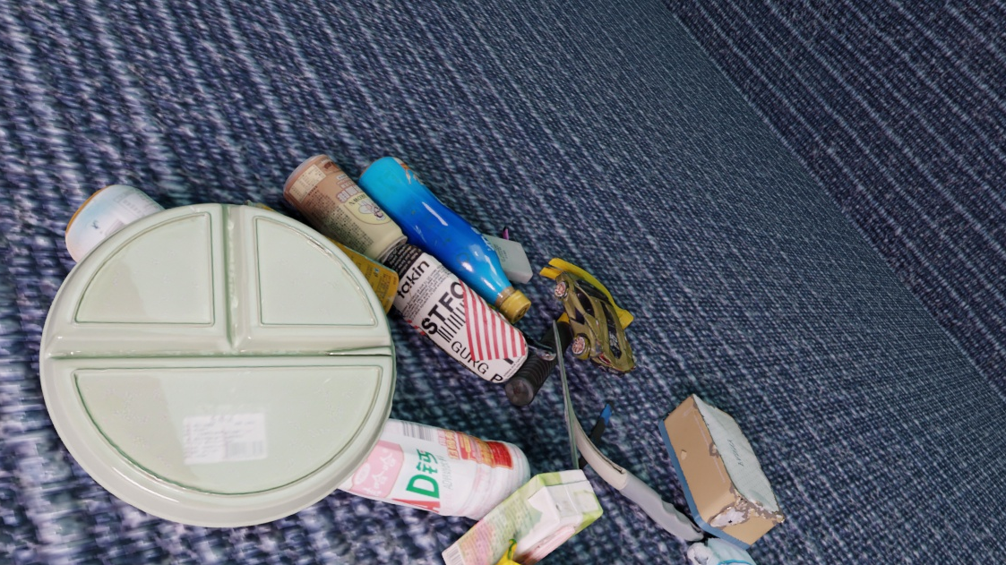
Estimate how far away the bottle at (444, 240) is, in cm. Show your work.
Endpoints: (369, 165), (527, 311)
True size: about 21.9 cm
Size in the image = sqrt((527 - 369)^2 + (311 - 165)^2) = 215 px
Focal length: about 820 px
Distance from the camera = focal length * true size / size in the image = 820 * 21.9 / 215 = 83.5 cm
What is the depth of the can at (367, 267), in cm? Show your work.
Endpoints: (247, 200), (390, 310)
True size: about 15.6 cm
Size in the image = sqrt((390 - 247)^2 + (310 - 200)^2) = 180 px
Distance from the camera = focal length * true size / size in the image = 820 * 15.6 / 180 = 71.1 cm
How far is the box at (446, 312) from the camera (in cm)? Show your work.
Endpoints: (383, 259), (517, 370)
True size: about 16.8 cm
Size in the image = sqrt((517 - 383)^2 + (370 - 259)^2) = 174 px
Distance from the camera = focal length * true size / size in the image = 820 * 16.8 / 174 = 79.2 cm
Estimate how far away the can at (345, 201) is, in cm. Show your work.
Endpoints: (298, 165), (388, 255)
True size: about 12.3 cm
Size in the image = sqrt((388 - 298)^2 + (255 - 165)^2) = 127 px
Distance from the camera = focal length * true size / size in the image = 820 * 12.3 / 127 = 79.4 cm
